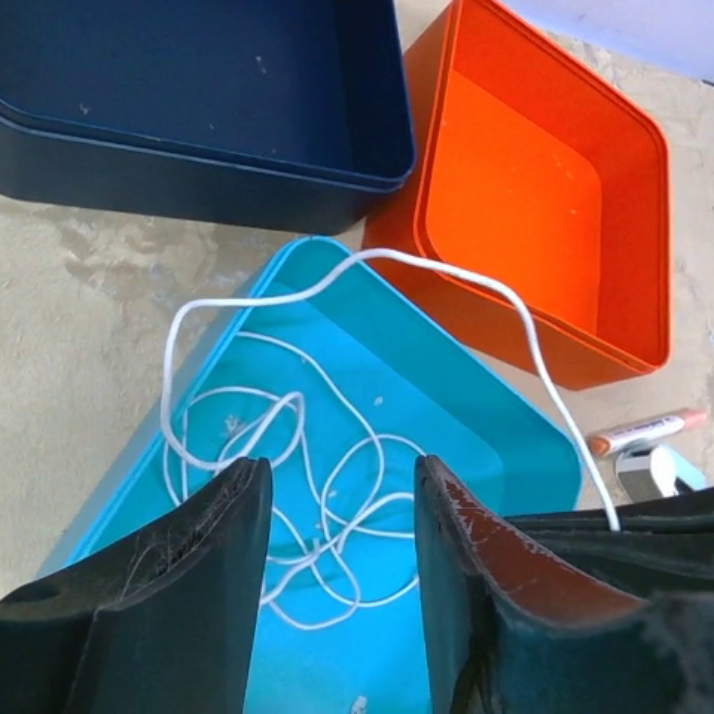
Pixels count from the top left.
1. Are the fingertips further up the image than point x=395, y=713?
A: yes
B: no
A
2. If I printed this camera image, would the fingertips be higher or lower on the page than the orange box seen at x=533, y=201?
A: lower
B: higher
A
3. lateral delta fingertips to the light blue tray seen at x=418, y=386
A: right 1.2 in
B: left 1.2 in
A
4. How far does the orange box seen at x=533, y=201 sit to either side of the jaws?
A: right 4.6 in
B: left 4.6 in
A
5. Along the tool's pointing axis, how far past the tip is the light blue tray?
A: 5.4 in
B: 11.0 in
A
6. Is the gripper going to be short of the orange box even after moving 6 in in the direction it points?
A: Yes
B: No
A
